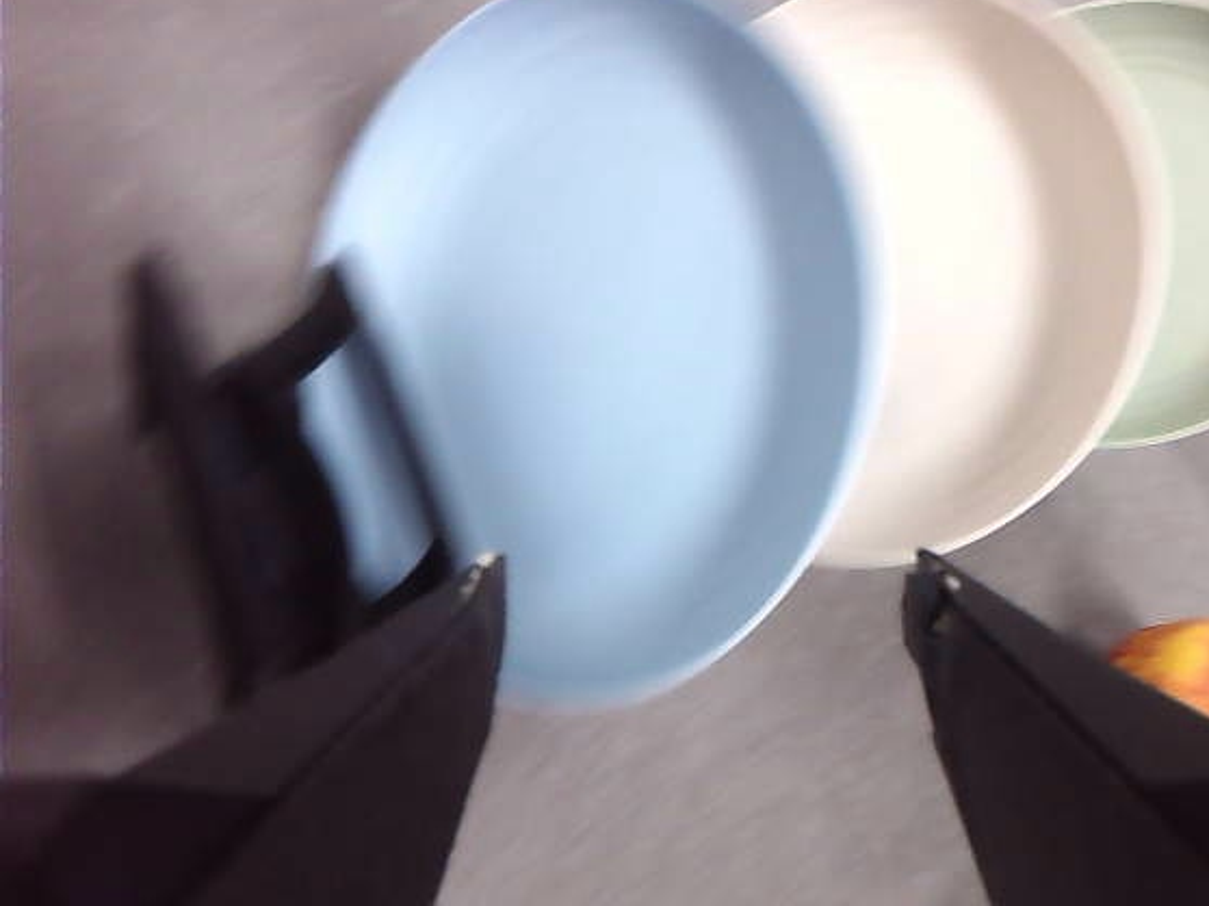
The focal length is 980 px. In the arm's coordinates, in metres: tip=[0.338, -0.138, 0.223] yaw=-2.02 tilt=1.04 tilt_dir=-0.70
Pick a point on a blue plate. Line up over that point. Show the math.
Blue plate: at (594, 235)
Going straight down, the gripper lands at: (435, 871)
Gap right in the picture ≈ 0.003 m
Gap up in the picture ≈ 0.159 m
Picture right, in the arm's axes = (cos(yaw), sin(yaw)) = (cos(-2.02), sin(-2.02)) = (-0.434, -0.901)
Picture up, in the arm's axes = (-sin(yaw), cos(yaw)) = (0.901, -0.434)
Move = gap right · picture right + gap up · picture up = 0.003 · (-0.434, -0.901) + 0.159 · (0.901, -0.434) = (0.142, -0.072) m
Goal = tip + move = (0.338, -0.138) + (0.142, -0.072) = (0.480, -0.210) m
Length of the move = √(0.142² + (-0.072)²) = 0.159 m
Lined up to begin with (within 0.02 m)? 0.159 ≥ 0.02, so no
